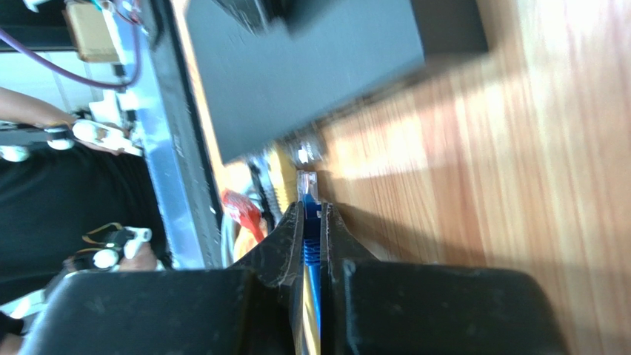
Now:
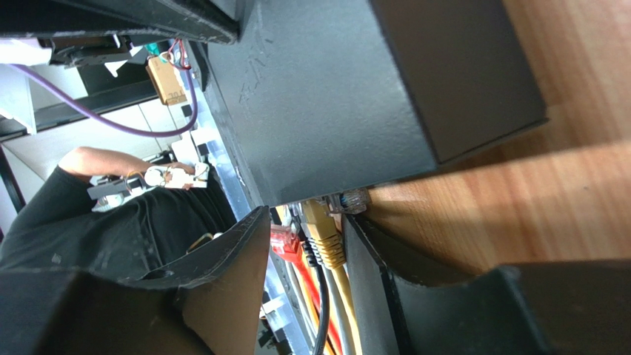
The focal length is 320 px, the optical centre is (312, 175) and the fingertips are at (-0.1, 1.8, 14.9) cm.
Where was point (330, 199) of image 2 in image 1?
[293, 151]
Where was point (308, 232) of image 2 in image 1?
[269, 183]
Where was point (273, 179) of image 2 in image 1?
[243, 126]
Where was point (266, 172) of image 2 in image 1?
[235, 119]
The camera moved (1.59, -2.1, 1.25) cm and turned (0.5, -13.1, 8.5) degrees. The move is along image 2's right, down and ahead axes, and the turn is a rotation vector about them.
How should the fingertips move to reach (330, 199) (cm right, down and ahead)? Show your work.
Match in image 1: (293, 151)
Lens distortion: small
Corrected for the turn = (293, 151) rotated by (-0.5, 13.1, -8.5) degrees = (363, 151)
Shift in y = 151 − 199 = -48 px
Pixels from centre = 151 − 175 = -24 px
Depth = (focal length × move down − pixels from centre × move ahead) / shift = (320 × (-2.1) − (-24) × 1.25) / (-48) = (-672 − (-30)) / (-48) = -642 / (-48) = 13.4 cm
Right of the camera = (x − centre x) × depth / focal length = (330 − 312) × 13.4 / 320 = 0.8 cm
Down from the camera = (y − centre y) × depth / focal length = (199 − 175) × 13.4 / 320 = 1.0 cm
Offset = (right, down, depth) − fingertips = (0.8, 1.0, 13.4) − (-0.1, 1.8, 14.9) = (0.9, -0.8, -1.5) cm
Between the fingers? maybe
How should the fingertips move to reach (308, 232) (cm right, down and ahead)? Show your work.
Match in image 1: (269, 183)
Lens distortion: small
Corrected for the turn = (269, 183) rotated by (-0.5, 13.1, -8.5) degrees = (344, 187)
Shift in y = 187 − 232 = -45 px
Pixels from centre = 187 − 175 = 12 px
Depth = (focal length × move down − pixels from centre × move ahead) / shift = (320 × (-2.1) − 12 × 1.25) / (-45) = (-672 − 15) / (-45) = -687 / (-45) = 15.3 cm
Right of the camera = (x − centre x) × depth / focal length = (308 − 312) × 15.3 / 320 = -0.2 cm
Down from the camera = (y − centre y) × depth / focal length = (232 − 175) × 15.3 / 320 = 2.7 cm
Offset = (right, down, depth) − fingertips = (-0.2, 2.7, 15.3) − (-0.1, 1.8, 14.9) = (-0.1, 0.9, 0.4) cm
Between the fingers? yes
